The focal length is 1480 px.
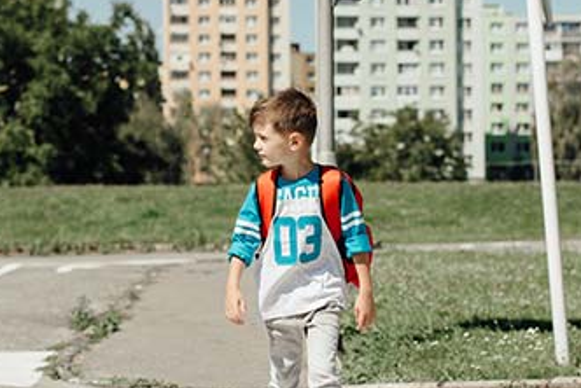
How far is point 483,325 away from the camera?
12.1m

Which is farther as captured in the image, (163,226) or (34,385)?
(163,226)

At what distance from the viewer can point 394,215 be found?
134 feet

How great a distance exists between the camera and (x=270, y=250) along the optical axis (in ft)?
20.2

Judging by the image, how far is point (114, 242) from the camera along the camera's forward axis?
32442 mm

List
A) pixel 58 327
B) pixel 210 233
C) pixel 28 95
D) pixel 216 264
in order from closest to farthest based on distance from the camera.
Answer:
pixel 58 327
pixel 216 264
pixel 210 233
pixel 28 95

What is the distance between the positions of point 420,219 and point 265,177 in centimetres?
3466

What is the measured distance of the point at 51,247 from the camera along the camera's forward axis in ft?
103

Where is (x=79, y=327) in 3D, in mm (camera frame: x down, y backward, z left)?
(1294, -14354, 2040)

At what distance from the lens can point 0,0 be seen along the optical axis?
7003cm

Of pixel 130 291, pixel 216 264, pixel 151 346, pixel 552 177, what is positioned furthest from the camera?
pixel 216 264

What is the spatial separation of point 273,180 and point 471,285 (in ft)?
35.9

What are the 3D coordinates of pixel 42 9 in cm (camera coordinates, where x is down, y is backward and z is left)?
(-884, -7068, 1185)

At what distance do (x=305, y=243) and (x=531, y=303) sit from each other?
27.7 feet

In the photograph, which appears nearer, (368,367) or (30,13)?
(368,367)

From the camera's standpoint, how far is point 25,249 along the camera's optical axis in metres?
31.4

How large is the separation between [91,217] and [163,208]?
80.5 inches

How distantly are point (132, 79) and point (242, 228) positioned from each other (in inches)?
2619

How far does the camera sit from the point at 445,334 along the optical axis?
11.5 meters

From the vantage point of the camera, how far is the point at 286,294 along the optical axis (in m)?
6.16

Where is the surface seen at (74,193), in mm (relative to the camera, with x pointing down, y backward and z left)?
(-26, -43466, 6344)

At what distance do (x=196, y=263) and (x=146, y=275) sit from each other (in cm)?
393

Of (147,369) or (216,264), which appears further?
(216,264)
